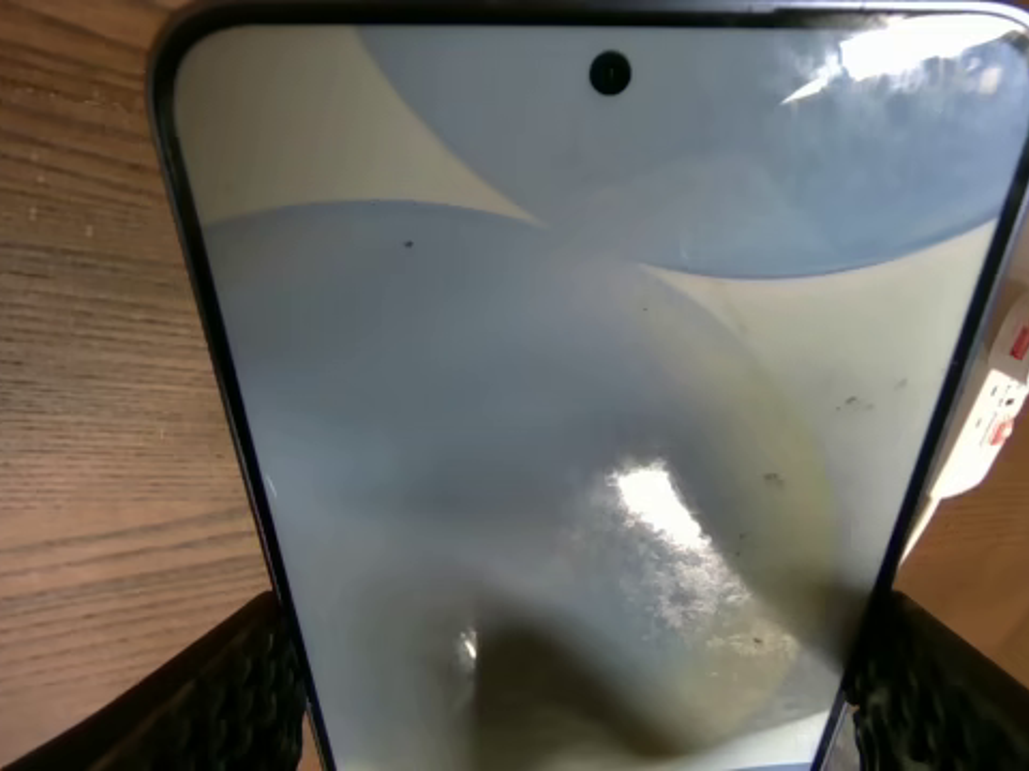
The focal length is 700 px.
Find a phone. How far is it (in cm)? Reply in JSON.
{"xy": [597, 238], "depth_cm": 6.6}
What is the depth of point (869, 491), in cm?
7.9
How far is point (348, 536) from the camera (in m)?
0.082
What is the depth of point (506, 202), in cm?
6.4
